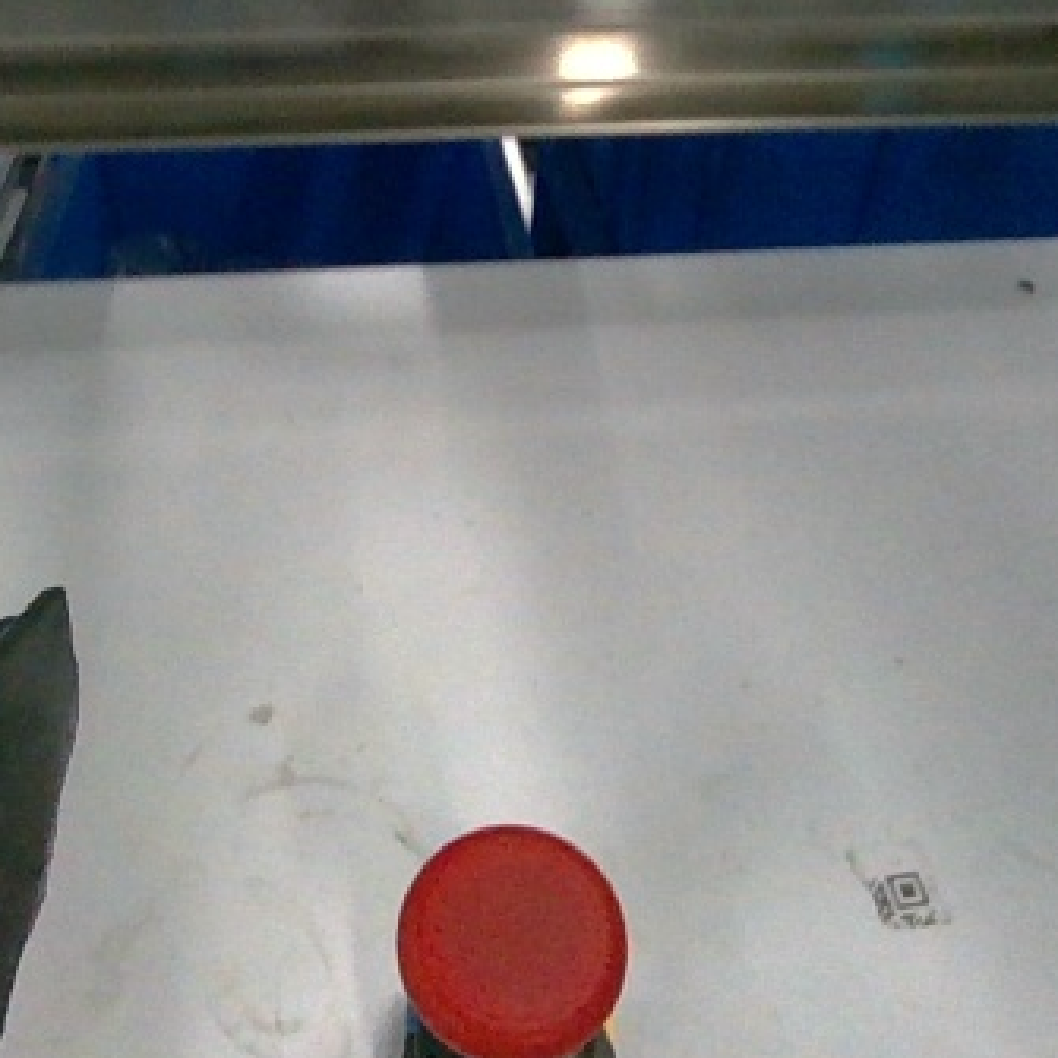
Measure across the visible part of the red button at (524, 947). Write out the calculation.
Physical size ≈ 3.6 cm
Edges: (399, 947), (626, 947)
Apparent size = 626 - 399 = 227 px
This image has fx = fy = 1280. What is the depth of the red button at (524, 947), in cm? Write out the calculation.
Depth = focal length · physical size / apparent size = 1280 · 3.6 / 227 = 20.3 cm
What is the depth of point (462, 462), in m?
0.378
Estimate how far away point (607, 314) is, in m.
0.428
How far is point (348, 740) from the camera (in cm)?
31.2
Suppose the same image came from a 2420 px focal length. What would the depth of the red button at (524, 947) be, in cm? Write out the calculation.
Depth = focal length · physical size / apparent size = 2420 · 3.6 / 227 = 38.4 cm
